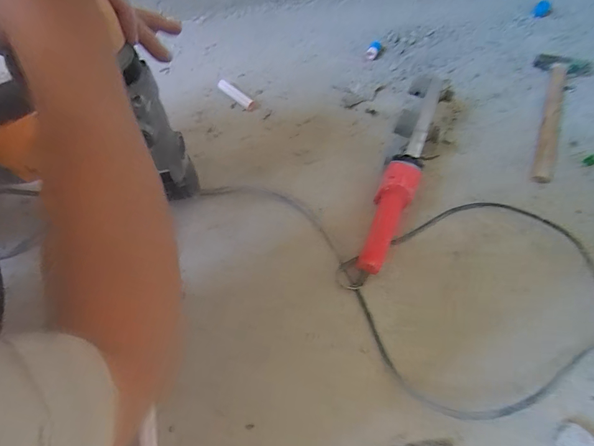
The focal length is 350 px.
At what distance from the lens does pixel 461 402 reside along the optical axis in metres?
0.46

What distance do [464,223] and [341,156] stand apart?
0.23 m

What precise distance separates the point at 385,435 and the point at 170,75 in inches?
28.30

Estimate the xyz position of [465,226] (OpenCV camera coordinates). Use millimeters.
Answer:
(271, 5, 570)

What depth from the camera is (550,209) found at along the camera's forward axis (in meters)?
0.59

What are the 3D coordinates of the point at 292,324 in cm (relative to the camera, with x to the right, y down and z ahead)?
(-0.8, 14.1, 48.9)

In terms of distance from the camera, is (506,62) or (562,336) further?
(506,62)

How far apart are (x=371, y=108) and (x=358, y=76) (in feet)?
0.26

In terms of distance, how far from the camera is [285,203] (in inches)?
22.47

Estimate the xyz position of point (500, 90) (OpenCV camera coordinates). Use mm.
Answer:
(402, -264, 693)

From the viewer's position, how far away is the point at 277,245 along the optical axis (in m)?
0.53

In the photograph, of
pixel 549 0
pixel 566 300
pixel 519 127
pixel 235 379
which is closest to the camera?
pixel 235 379

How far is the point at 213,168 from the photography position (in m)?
0.59

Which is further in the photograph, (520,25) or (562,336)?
(520,25)

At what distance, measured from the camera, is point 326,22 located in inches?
28.50

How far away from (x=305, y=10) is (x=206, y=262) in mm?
547

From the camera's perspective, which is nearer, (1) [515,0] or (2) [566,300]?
(2) [566,300]

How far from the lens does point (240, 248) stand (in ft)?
1.73

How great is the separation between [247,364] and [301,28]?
635mm

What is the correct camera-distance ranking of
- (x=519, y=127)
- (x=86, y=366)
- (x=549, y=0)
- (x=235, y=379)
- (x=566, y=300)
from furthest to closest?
(x=549, y=0)
(x=519, y=127)
(x=566, y=300)
(x=235, y=379)
(x=86, y=366)

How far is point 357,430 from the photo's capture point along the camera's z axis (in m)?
0.45

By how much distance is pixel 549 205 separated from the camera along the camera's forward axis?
59.0cm

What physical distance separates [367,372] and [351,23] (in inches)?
27.07
